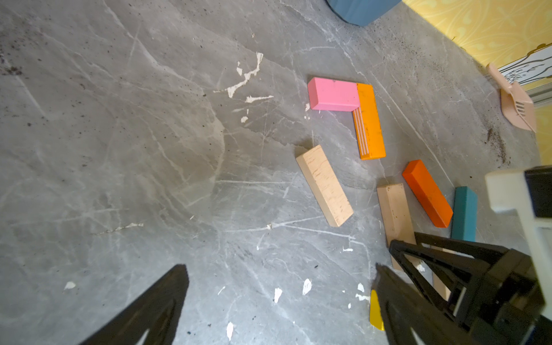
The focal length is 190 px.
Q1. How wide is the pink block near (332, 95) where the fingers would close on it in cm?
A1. 3.1

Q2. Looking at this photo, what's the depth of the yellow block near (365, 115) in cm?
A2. 22.8

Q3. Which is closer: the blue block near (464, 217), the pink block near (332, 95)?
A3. pink block

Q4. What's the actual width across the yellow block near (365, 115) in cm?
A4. 3.0

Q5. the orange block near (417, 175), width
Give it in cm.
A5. 3.2

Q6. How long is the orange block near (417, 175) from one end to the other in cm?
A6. 9.5

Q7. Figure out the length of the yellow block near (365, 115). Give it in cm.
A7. 8.7

